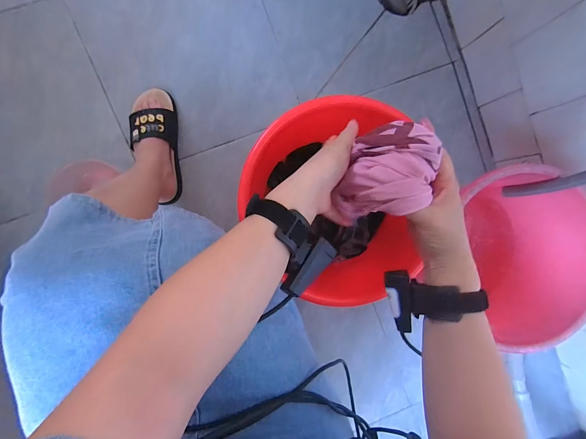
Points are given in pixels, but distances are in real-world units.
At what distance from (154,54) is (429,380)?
0.79 m

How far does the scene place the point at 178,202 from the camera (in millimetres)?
696

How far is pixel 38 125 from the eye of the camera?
63.7 cm

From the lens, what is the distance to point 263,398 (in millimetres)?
300

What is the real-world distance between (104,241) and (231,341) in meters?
0.17

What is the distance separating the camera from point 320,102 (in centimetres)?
41.6

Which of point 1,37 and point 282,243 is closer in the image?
point 282,243

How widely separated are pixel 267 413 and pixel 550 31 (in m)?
0.77

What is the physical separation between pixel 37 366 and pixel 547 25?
87.7cm

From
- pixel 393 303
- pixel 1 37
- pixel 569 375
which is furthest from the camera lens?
pixel 569 375

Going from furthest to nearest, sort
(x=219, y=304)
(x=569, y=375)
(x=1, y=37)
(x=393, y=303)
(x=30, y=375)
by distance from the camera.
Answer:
(x=569, y=375), (x=1, y=37), (x=393, y=303), (x=30, y=375), (x=219, y=304)

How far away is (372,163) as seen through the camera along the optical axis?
0.983 ft

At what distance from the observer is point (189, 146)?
67.9cm

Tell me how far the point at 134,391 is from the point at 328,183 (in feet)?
0.78

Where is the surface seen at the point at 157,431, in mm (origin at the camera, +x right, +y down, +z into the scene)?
(-88, 138, 187)

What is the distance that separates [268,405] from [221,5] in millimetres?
784

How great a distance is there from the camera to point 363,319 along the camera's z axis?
0.73 meters

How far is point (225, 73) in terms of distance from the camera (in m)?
0.68

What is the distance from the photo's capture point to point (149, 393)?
0.19 metres

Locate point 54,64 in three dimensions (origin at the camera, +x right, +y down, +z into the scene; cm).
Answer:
(-51.0, -33.1, 64.8)

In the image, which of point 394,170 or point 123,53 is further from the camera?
point 123,53

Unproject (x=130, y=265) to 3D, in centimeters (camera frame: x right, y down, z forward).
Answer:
(-15.2, 4.4, 27.8)

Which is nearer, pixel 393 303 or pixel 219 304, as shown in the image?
pixel 219 304
